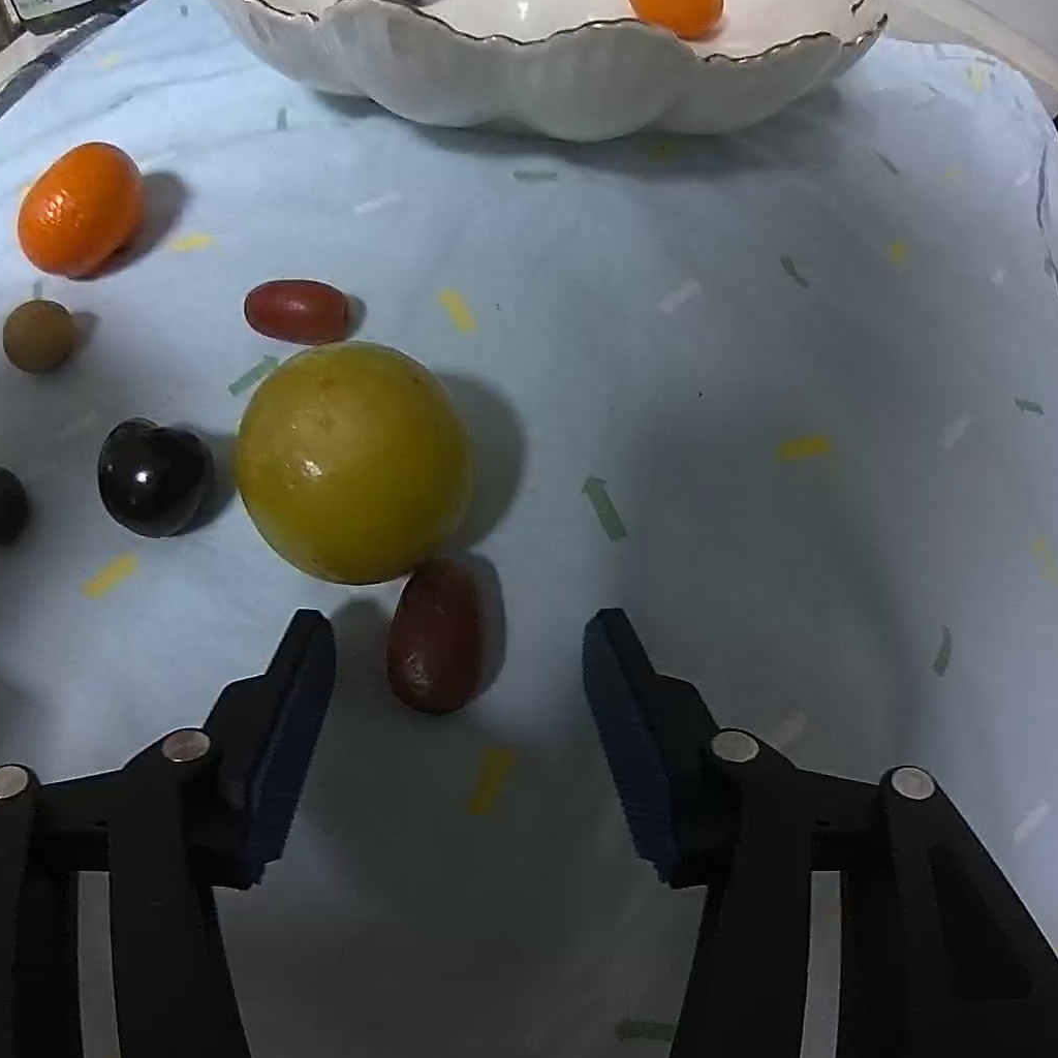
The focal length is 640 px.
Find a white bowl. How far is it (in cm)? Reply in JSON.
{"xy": [553, 83], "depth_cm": 14.5}
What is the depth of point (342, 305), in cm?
15.8
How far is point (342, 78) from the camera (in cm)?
17.6
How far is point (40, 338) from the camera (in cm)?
15.3
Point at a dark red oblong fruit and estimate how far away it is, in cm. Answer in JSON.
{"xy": [435, 634], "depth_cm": 11.7}
